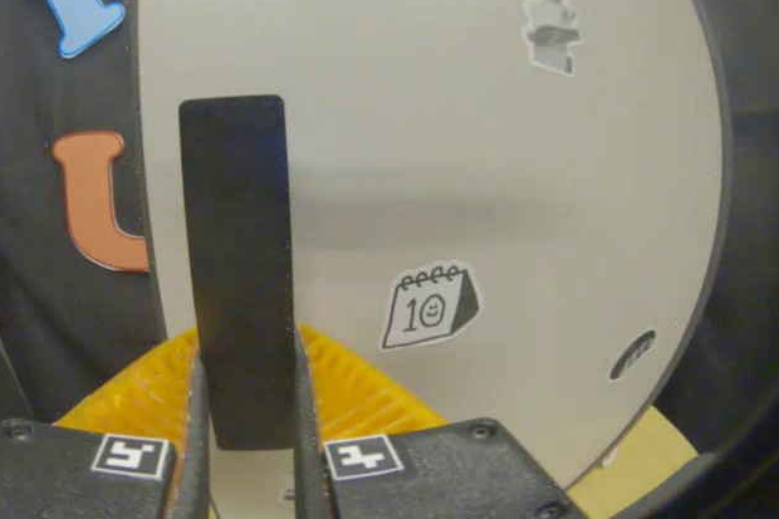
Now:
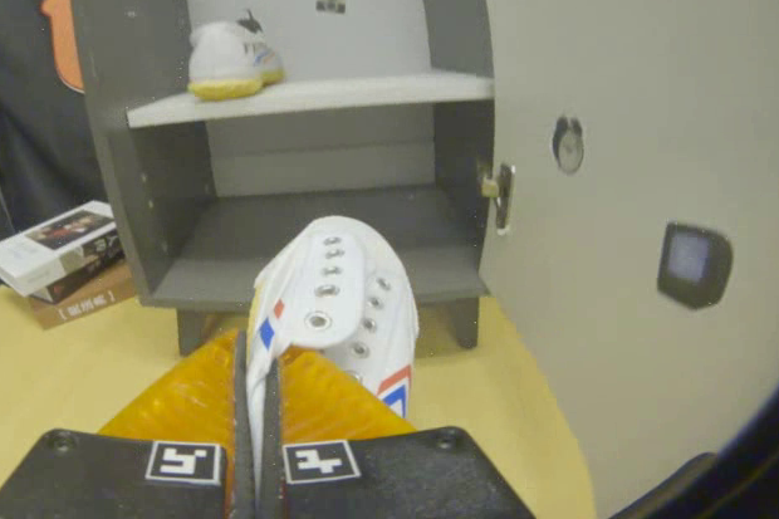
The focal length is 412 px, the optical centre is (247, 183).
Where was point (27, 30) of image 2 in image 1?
[33, 175]
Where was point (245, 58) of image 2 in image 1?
hidden
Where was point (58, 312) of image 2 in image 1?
hidden
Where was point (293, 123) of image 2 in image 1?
hidden
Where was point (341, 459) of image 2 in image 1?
on the gripper
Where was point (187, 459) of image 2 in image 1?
on the gripper
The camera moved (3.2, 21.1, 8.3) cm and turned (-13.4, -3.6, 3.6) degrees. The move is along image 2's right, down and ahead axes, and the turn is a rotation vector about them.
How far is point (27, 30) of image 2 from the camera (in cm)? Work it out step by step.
In image 1: (33, 175)
Lens distortion: too large to triangulate
Estimated depth ≈ 83.4 cm
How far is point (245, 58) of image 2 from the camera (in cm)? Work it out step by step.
In image 1: hidden, so can't triangulate
Estimated depth ≈ 33.2 cm
